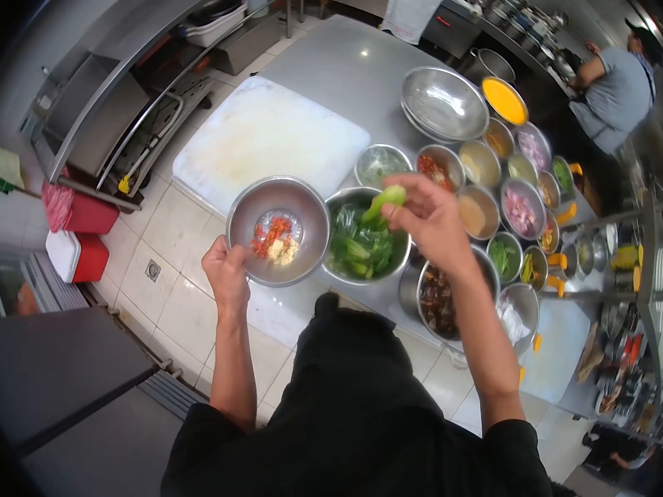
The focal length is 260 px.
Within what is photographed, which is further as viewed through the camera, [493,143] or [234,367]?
[493,143]

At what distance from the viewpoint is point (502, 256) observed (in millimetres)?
527

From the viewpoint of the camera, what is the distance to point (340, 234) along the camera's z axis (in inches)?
20.40

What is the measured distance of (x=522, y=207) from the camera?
0.493 metres

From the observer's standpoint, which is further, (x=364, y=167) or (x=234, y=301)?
(x=364, y=167)

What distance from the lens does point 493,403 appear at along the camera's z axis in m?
0.246

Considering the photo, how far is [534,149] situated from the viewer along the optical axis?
556 mm

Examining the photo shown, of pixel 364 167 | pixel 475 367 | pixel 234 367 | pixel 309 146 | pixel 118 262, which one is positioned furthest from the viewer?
pixel 118 262

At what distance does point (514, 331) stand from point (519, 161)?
0.464m

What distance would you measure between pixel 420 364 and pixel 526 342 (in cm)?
95.6

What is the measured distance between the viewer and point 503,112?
1.620ft

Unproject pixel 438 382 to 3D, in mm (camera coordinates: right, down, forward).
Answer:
(654, 841, 1322)

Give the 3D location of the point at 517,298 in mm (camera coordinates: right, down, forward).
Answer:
(492, 137, 536)

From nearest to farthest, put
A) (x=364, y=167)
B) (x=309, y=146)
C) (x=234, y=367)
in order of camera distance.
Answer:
1. (x=234, y=367)
2. (x=364, y=167)
3. (x=309, y=146)

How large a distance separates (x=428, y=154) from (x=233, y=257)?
48.9 cm

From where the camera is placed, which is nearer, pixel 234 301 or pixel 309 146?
pixel 234 301

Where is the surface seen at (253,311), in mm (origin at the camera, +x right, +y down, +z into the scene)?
(-427, 343, 1307)

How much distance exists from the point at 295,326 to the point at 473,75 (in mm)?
1777

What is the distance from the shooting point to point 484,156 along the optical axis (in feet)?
1.768

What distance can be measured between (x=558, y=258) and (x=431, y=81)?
0.578 meters

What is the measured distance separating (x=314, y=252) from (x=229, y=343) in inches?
7.51

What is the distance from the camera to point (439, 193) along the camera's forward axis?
0.855 ft

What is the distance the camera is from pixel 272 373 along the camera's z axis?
1490mm
